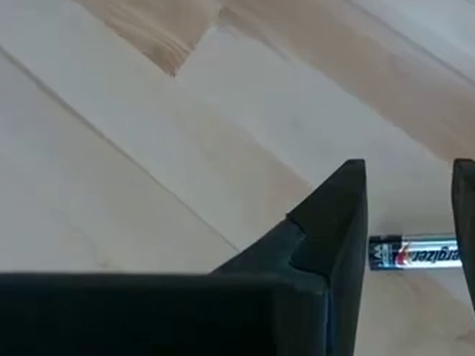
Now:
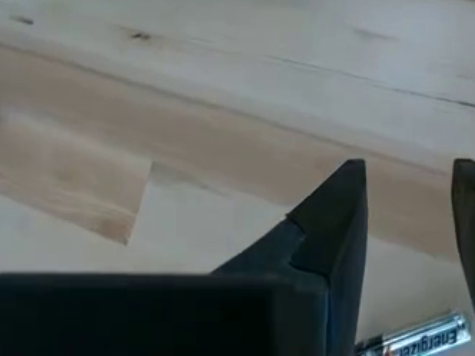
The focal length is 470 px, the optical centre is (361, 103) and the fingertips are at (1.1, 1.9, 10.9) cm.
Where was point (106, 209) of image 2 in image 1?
[163, 36]
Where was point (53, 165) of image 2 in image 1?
out of view
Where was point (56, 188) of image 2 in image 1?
[119, 0]
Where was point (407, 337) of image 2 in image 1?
[427, 244]
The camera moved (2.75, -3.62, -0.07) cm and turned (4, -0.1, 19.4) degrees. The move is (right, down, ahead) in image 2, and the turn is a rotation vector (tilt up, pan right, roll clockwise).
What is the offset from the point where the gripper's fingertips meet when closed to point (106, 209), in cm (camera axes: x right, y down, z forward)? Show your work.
In image 1: (163, 36)
Lens distortion: small
With the camera's turn undone = (163, 36) rotated by (-4, 0.1, -19.4) degrees = (159, 138)
Disparity in y = 138 - 209 = -71 px
Pixels from centre = 138 - 103 = 35 px
Depth = (focal length * move down - pixels from centre * move ahead) / disparity = (470 * (-3.62) - 35 * (-0.07)) / (-71) = (-1701.4 - (-2.45)) / (-71) = -1698.95 / (-71) = 23.9 cm
Right of the camera = (x - centre x) * depth / focal length = (106 - 361) * 23.9 / 470 = -13.0 cm
Down from the camera = (y - centre y) * depth / focal length = (209 - 103) * 23.9 / 470 = 5.4 cm
Offset = (right, down, depth) - fingertips = (-13.0, 5.4, 23.9) - (1.1, 1.9, 10.9) = (-14.1, 3.5, 13.0) cm
Between the fingers? no
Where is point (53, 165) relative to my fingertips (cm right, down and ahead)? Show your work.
In image 1: out of view, so can't triangulate
Estimated depth: about 24.3 cm
Right of the camera: about -16.2 cm
Down from the camera: about 3.2 cm
Offset = (right, down, depth) - fingertips = (-16.2, 3.2, 24.3) - (1.1, 1.9, 10.9) = (-17.3, 1.3, 13.4) cm
Between the fingers? no
